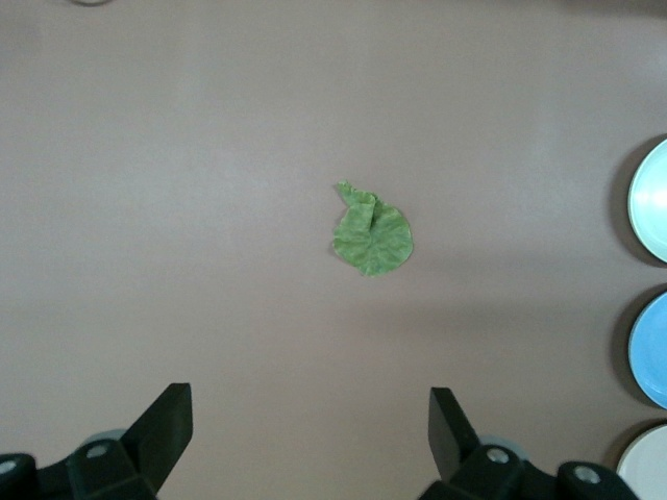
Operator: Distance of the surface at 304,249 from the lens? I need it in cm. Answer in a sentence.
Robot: From the viewpoint of this photo, the surface at 304,249 is 60.1 cm away.
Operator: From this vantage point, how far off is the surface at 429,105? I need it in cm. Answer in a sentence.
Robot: The depth of the surface at 429,105 is 58.2 cm.
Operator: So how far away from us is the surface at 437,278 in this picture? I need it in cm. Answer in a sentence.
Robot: The distance between the lens and the surface at 437,278 is 60.2 cm.
